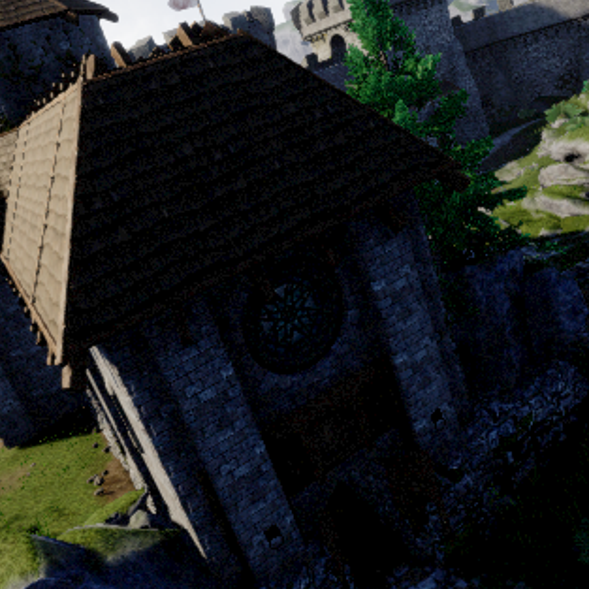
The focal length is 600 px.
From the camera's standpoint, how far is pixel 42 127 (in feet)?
42.5

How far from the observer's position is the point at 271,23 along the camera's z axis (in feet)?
156

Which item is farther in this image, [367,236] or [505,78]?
[505,78]

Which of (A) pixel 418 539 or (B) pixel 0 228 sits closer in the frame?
(A) pixel 418 539

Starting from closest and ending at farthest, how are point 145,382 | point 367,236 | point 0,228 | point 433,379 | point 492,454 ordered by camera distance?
1. point 145,382
2. point 367,236
3. point 433,379
4. point 492,454
5. point 0,228

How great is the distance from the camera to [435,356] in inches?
449

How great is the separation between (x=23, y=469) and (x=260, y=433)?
1124 cm

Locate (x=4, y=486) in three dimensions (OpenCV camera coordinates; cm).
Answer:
(-830, 547, 1747)

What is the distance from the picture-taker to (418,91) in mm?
13802

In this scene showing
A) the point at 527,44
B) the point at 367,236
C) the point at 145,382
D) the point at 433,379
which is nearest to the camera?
the point at 145,382

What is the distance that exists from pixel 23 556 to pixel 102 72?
7.43 meters

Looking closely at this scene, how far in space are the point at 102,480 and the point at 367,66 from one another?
12.4 meters

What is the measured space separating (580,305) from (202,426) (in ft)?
27.6

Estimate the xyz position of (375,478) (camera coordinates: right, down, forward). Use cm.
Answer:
(178, 401, 1329)

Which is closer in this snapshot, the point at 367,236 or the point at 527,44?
the point at 367,236

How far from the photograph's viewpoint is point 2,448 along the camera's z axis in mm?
19935

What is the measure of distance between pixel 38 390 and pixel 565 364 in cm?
1582

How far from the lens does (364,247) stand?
10.2 m

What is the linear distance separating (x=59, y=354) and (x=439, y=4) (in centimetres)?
5820

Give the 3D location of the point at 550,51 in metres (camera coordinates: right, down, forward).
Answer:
(25.61, -24.36, 59.39)

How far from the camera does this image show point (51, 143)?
11.4 meters

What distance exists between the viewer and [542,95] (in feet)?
202

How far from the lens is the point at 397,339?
1088cm
